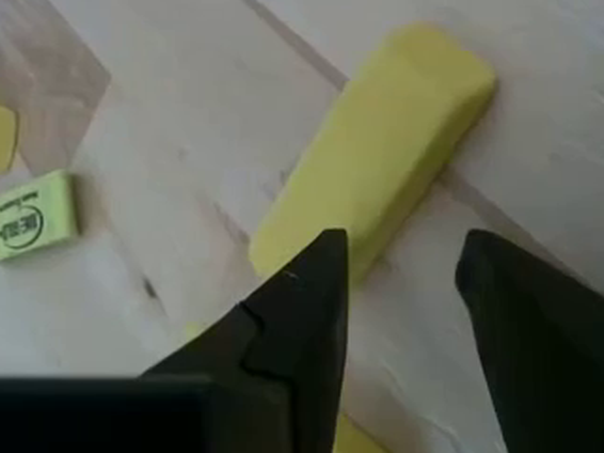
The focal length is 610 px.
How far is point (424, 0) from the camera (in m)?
0.117
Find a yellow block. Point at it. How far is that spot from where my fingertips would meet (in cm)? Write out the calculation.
Where the fingertips would meet: at (412, 254), depth ≈ 10.9 cm
Yellow block: at (375, 147), depth ≈ 11.1 cm
Forward = object depth - fingertip depth = 11.1 - 10.9 = 0.2 cm
Right of the fingertips ≈ -0.7 cm
Down from the fingertips ≈ -1.9 cm
Total distance = √(forward² + right² + down²) = √(0.2² + (-0.7)² + (-1.9)²) = 2.0 cm
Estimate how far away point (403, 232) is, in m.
0.119
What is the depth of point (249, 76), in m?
0.141
